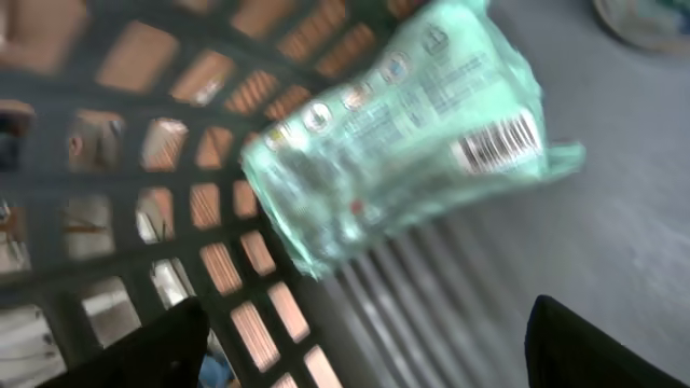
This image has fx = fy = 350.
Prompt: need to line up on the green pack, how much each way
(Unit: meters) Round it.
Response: 0.03 meters to the right, 0.03 meters up

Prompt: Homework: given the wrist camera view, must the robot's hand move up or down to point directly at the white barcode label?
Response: up

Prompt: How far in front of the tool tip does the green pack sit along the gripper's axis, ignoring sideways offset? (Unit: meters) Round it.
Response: about 0.06 meters

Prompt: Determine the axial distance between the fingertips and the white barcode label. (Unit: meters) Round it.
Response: about 0.05 meters

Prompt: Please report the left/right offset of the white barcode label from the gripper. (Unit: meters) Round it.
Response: 0.06 meters to the right

